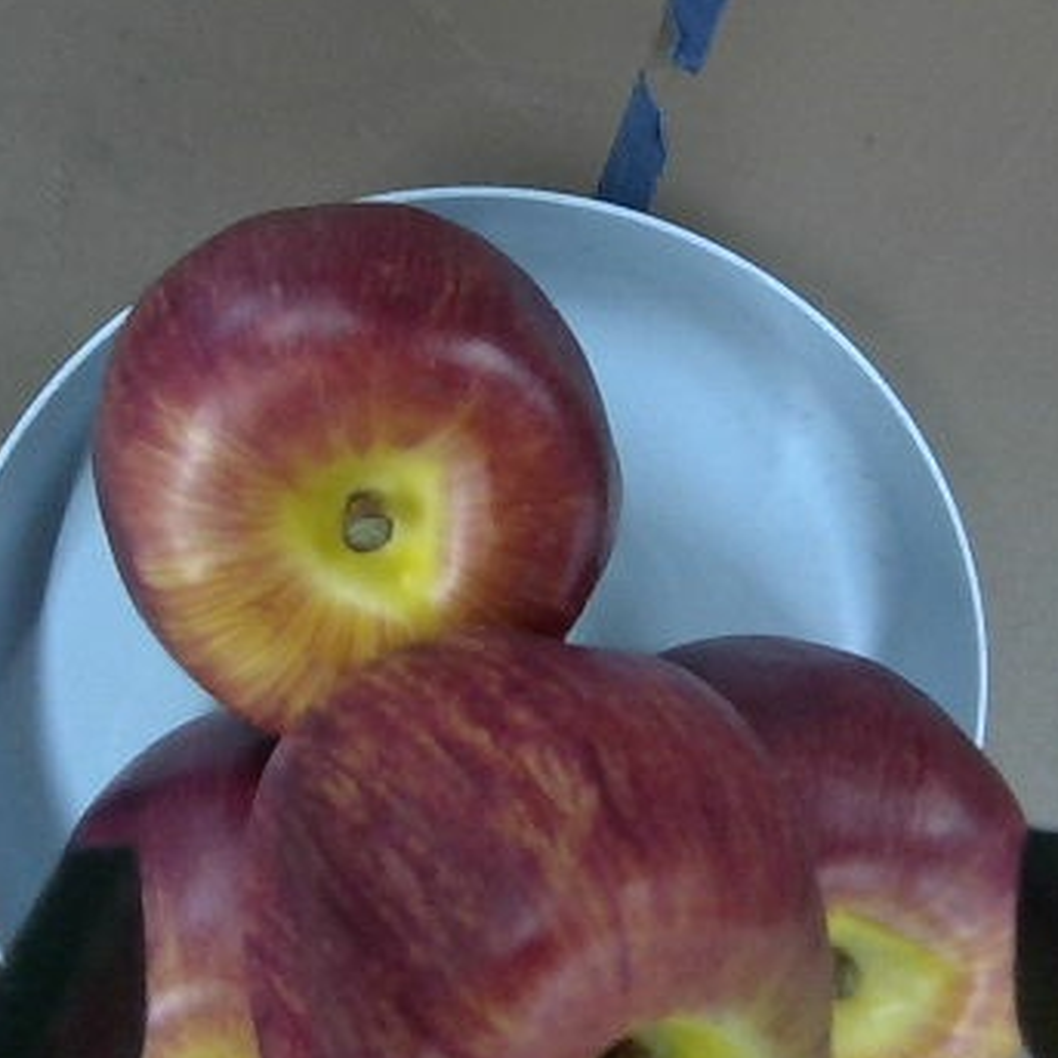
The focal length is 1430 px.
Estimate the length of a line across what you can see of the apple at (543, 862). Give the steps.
Actual size ~ 6.2 cm
Endpoints: (248, 862), (809, 862)
Apparent size = 809 - 248 = 561 px
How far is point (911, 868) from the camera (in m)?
0.202
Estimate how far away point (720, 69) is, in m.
0.254
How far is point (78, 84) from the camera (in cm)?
24.6
